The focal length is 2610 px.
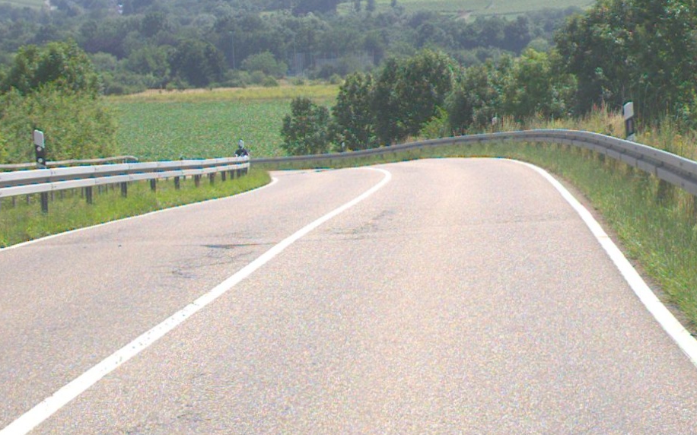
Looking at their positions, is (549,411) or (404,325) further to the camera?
(404,325)

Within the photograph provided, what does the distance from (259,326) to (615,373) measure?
368cm

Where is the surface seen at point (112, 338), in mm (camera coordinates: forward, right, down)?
(15471, -1393, 706)

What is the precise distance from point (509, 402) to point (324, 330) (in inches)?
160

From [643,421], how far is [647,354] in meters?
2.72

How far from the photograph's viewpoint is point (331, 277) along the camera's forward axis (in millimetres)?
20524

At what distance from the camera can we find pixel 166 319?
55.0 ft

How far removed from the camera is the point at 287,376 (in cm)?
1304

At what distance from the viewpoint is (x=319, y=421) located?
1110 centimetres

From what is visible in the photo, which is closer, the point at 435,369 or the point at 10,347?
the point at 435,369

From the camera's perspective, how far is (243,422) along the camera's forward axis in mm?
11163

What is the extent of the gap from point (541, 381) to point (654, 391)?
0.66 m

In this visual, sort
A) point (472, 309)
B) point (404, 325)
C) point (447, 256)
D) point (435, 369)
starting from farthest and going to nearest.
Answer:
1. point (447, 256)
2. point (472, 309)
3. point (404, 325)
4. point (435, 369)

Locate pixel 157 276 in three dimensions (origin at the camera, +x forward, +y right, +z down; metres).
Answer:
(21.24, -1.55, 0.48)

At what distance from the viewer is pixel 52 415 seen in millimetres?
11529

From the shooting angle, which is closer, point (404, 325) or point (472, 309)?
point (404, 325)

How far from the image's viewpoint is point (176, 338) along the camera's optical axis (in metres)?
15.3

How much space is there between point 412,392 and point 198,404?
40.1 inches

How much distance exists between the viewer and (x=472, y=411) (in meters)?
11.3

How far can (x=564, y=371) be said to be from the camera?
13.1 m

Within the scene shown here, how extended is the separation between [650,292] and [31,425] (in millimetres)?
7486

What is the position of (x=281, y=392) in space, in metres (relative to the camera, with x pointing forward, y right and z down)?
(12.20, -0.31, 0.81)

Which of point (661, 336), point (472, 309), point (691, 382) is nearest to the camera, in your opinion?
point (691, 382)
